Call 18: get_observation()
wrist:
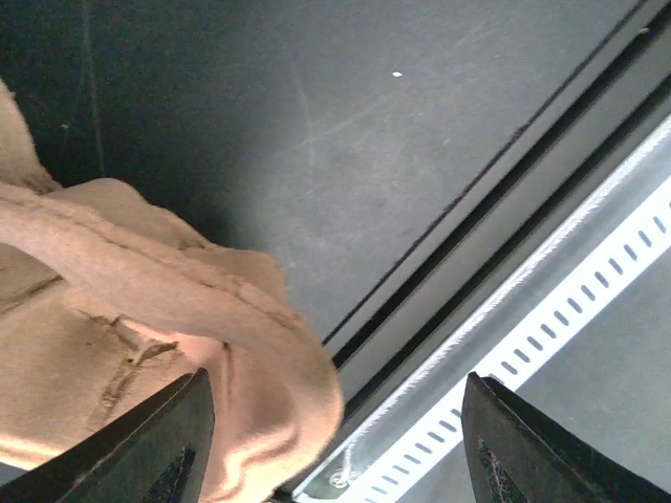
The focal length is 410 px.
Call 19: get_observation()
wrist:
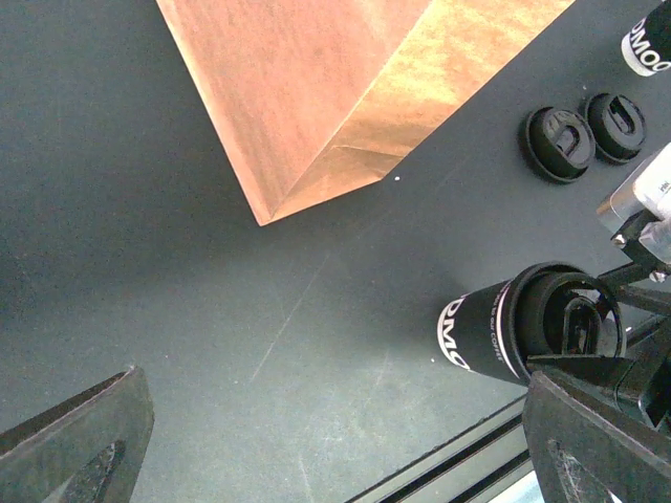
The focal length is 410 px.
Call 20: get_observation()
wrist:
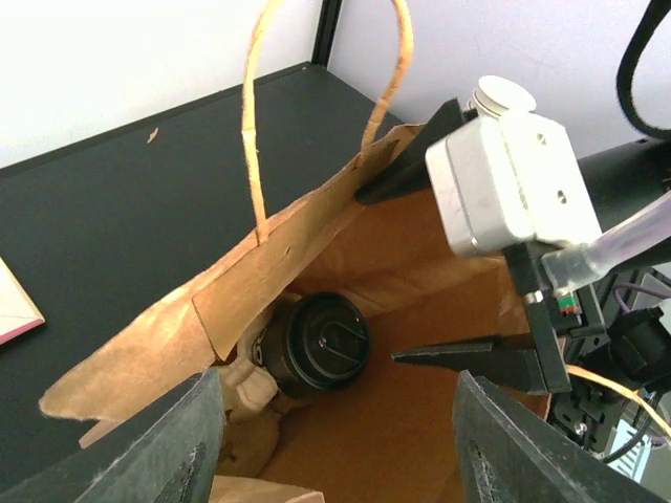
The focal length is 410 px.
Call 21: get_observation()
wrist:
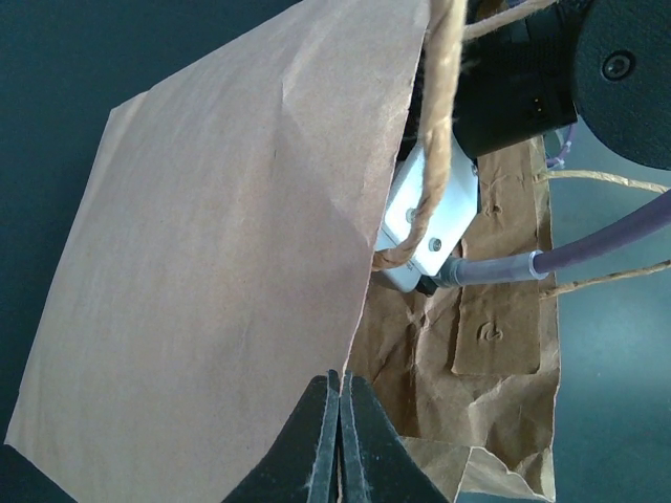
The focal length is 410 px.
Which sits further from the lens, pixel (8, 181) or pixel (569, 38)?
Pixel (8, 181)

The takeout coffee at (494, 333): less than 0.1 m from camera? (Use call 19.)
No

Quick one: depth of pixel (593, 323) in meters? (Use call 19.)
0.258 m

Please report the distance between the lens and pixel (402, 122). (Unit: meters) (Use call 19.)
0.251 m

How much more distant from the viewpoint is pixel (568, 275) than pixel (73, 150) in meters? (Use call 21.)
0.064 m

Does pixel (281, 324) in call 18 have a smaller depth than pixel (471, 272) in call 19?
Yes

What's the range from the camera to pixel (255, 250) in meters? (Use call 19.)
0.320 m

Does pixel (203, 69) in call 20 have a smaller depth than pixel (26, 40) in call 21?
No

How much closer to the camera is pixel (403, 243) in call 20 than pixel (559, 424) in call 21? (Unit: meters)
0.090 m

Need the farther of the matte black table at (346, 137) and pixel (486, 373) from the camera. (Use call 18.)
Pixel (486, 373)

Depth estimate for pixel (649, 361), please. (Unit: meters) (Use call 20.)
0.436 m

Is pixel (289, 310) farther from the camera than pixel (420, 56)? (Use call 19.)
Yes

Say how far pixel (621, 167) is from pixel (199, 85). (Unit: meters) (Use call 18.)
0.215 m

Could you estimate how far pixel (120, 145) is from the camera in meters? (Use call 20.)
0.620 m

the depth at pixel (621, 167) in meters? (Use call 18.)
0.217 m

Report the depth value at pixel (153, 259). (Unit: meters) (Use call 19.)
0.296 m

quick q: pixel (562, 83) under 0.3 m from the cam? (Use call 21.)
Yes

